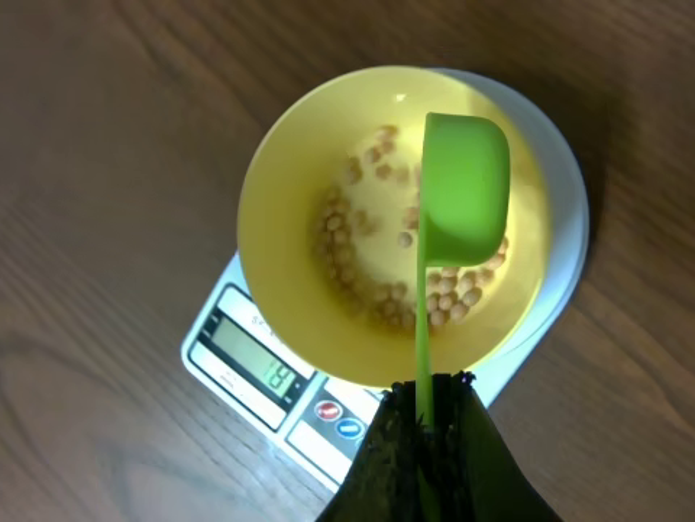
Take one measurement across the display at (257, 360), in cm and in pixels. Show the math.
Physical size ≈ 5.0 cm
Edges: (218, 328), (288, 386)
Size in pixels = sqrt((288 - 218)^2 + (386 - 328)^2) = 91 px
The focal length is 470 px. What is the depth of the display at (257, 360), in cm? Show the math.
Depth = focal length * physical size / size in pixels = 470 * 5.0 / 91 = 25.8 cm
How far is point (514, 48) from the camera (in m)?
0.245
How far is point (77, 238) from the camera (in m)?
0.292
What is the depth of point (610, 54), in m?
0.238
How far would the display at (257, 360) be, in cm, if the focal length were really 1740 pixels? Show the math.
Depth = focal length * physical size / size in pixels = 1740 * 5.0 / 91 = 95.6 cm
